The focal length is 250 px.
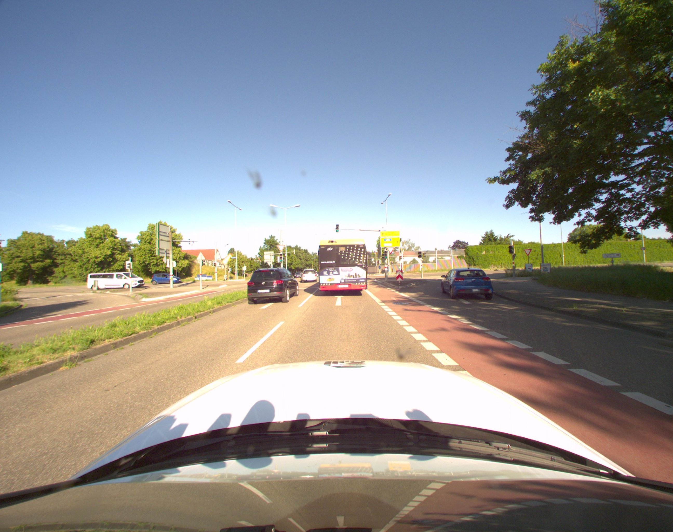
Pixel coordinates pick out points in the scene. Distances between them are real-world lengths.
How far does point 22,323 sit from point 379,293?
50.6 ft

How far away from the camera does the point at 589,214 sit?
12.5 metres

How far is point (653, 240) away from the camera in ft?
213

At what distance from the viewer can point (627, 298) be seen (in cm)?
910

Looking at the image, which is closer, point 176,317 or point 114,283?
point 176,317

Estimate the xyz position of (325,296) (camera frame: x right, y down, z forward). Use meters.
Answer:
(-0.84, 1.69, 13.44)

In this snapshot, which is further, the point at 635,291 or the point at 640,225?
the point at 640,225

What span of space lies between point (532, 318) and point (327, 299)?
7828mm

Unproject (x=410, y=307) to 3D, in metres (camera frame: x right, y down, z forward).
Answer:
(2.56, 1.59, 9.34)

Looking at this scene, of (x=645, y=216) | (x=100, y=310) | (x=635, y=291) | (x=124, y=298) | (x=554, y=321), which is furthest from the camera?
(x=124, y=298)

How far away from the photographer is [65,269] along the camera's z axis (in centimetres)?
5236

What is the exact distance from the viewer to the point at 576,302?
894 centimetres

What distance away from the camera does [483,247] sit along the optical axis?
6056 centimetres

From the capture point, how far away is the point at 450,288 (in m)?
11.9

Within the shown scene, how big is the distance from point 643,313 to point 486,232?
75.1 metres

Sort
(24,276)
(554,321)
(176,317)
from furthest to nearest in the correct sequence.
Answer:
(24,276) → (176,317) → (554,321)

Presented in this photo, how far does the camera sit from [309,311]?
8.96 m

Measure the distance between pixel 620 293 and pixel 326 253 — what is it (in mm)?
12300

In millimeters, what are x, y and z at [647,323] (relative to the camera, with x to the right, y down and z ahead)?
(7034, 1343, 5777)

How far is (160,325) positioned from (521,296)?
1355cm

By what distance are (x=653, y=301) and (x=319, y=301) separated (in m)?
11.6

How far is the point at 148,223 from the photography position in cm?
5202

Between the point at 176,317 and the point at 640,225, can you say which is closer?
the point at 176,317
